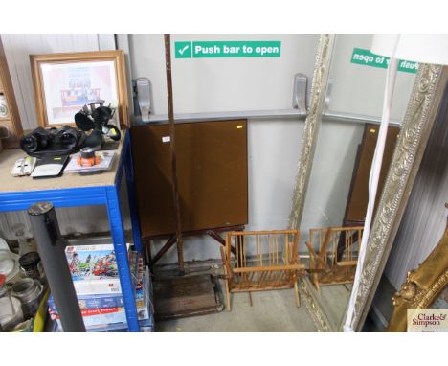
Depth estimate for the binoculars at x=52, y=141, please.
About 139.3 cm.
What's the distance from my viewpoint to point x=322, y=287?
It's roughly 187.8 cm from the lens.
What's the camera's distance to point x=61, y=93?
Close to 161.5 cm.
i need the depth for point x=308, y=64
I'd say 183.9 cm.
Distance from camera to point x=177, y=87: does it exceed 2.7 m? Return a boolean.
false
